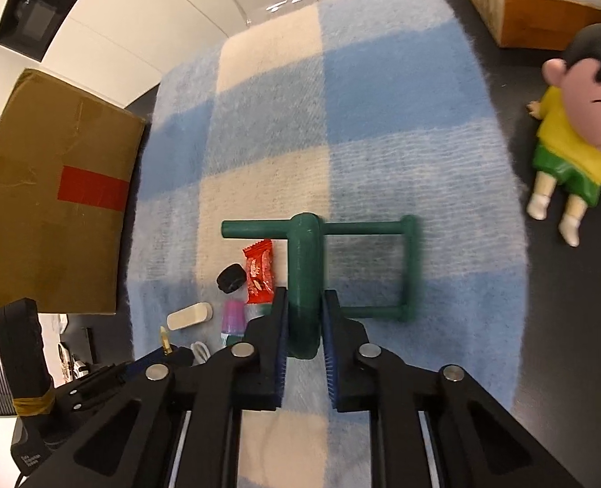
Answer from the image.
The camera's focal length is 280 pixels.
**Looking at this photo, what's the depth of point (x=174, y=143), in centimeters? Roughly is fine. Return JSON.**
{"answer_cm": 28}

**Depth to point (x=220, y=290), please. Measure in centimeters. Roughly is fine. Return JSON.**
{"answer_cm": 23}

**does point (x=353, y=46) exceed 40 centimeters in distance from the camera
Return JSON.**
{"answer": false}

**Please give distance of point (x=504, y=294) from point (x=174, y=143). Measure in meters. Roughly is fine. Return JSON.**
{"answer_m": 0.34}

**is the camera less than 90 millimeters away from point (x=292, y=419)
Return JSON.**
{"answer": false}

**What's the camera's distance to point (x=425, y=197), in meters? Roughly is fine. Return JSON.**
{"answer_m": 0.16}

